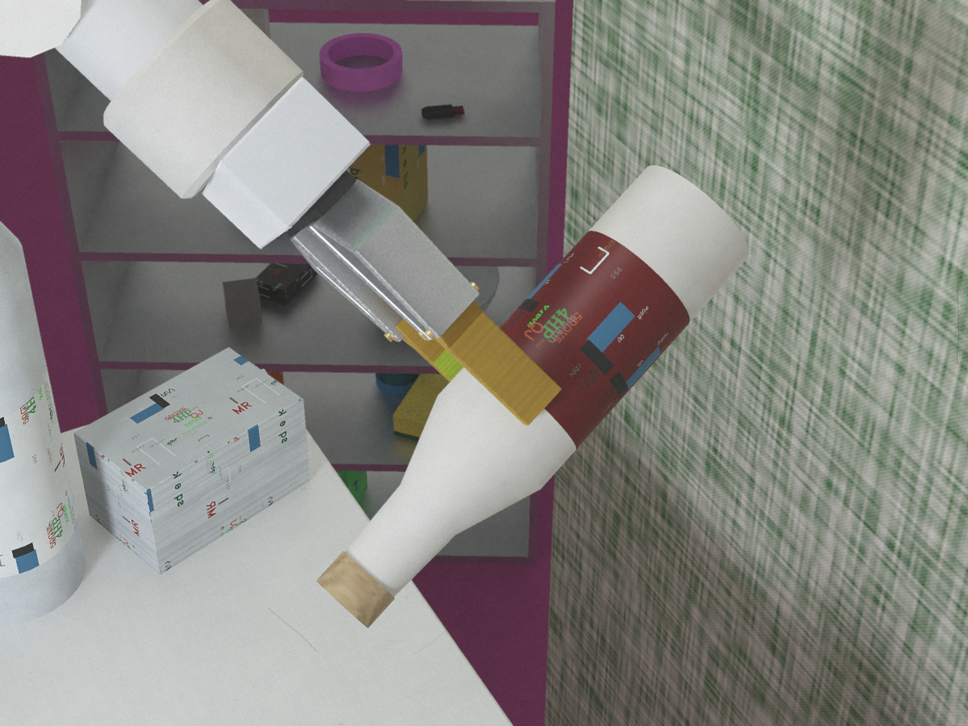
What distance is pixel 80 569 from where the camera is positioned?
1026mm

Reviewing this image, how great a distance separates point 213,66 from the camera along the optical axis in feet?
2.176

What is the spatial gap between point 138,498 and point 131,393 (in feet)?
4.043

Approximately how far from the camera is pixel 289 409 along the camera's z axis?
105.3 cm

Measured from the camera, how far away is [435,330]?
0.663 metres

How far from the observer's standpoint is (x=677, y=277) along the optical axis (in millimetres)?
713

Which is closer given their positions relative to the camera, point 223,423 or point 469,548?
point 223,423

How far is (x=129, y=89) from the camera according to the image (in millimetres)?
663

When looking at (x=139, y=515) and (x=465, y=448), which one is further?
(x=139, y=515)

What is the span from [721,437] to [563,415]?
472 millimetres

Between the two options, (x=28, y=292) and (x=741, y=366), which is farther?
(x=741, y=366)

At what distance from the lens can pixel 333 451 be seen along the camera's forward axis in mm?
2147

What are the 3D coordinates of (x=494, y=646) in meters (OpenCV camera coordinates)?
(0.013, 0.357, 2.119)

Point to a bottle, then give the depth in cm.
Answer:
(579, 348), 70.3 cm

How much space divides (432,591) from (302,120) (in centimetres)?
159.9

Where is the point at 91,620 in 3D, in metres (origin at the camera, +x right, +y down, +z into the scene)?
(-0.235, 0.154, 1.005)

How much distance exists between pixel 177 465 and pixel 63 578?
97 mm

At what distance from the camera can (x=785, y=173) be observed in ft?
3.259
